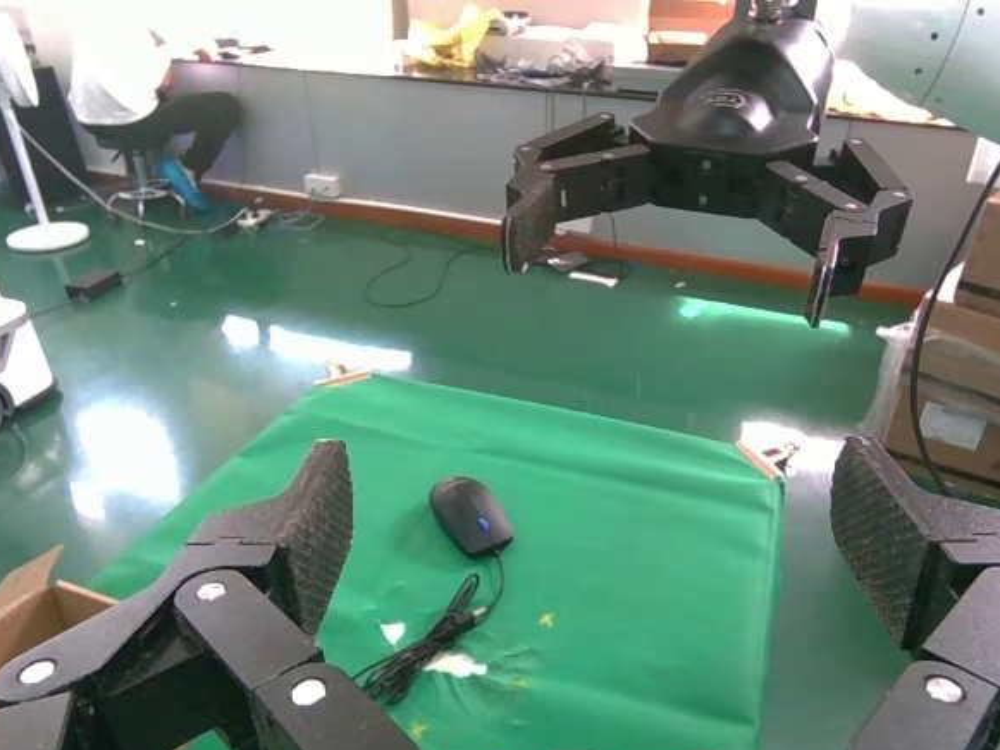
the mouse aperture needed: 6.0 centimeters
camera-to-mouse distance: 72.4 centimeters
